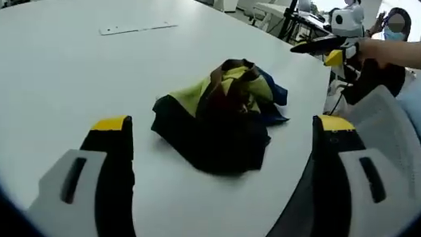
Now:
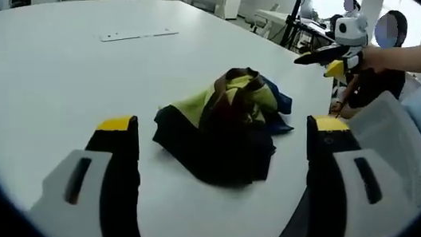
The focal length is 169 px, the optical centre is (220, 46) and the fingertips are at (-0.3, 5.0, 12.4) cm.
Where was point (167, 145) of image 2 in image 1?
[165, 134]
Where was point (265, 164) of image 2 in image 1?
[260, 154]
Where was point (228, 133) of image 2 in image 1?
[224, 123]
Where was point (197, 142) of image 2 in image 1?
[194, 132]
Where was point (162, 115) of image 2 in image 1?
[160, 104]
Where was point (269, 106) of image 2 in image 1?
[264, 97]
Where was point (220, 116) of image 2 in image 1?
[215, 105]
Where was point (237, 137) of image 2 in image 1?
[232, 127]
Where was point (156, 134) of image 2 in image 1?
[154, 123]
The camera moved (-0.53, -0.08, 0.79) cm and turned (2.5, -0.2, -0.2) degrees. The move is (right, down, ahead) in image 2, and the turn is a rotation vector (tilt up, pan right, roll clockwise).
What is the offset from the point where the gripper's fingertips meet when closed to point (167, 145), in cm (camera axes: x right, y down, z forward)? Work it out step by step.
Same point in image 1: (165, 134)
Lens distortion: too large to triangulate
Depth by eye ≈ 19.2 cm
Right of the camera ≈ -7.4 cm
Down from the camera ≈ 13.5 cm
From the fingertips = (right, down, depth) - fingertips = (-7.4, 13.5, 19.2) - (-0.3, 5.0, 12.4) = (-7.1, 8.5, 6.8) cm
Between the fingers? no
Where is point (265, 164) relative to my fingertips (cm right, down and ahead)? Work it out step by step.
Same point in image 1: (260, 154)
Lens distortion: too large to triangulate
Depth by eye ≈ 19.5 cm
Right of the camera ≈ 6.6 cm
Down from the camera ≈ 17.3 cm
From the fingertips = (right, down, depth) - fingertips = (6.6, 17.3, 19.5) - (-0.3, 5.0, 12.4) = (6.9, 12.3, 7.1) cm
Between the fingers? no
